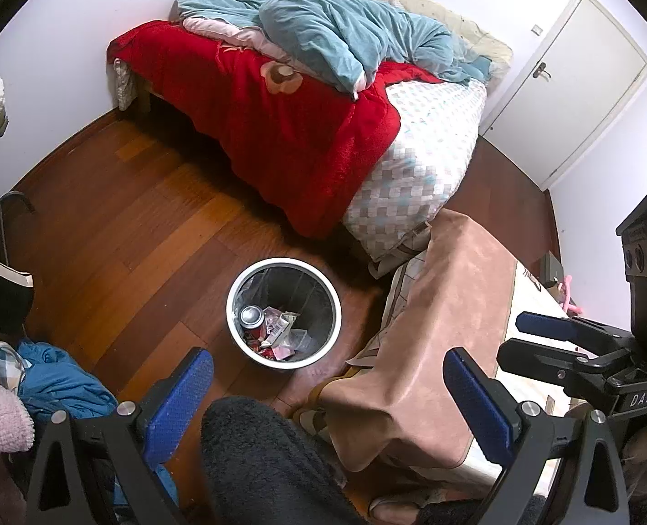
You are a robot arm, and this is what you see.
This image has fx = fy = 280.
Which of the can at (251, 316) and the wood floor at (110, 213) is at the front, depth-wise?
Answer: the can
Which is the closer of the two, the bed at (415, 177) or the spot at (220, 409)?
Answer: the spot at (220, 409)
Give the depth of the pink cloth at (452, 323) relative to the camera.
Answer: 48.0 cm
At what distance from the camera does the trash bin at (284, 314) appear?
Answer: 70.2 cm
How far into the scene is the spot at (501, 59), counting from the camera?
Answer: 143.6 cm
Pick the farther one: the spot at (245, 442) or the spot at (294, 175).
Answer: the spot at (294, 175)
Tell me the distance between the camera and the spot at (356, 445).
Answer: 42.0 cm
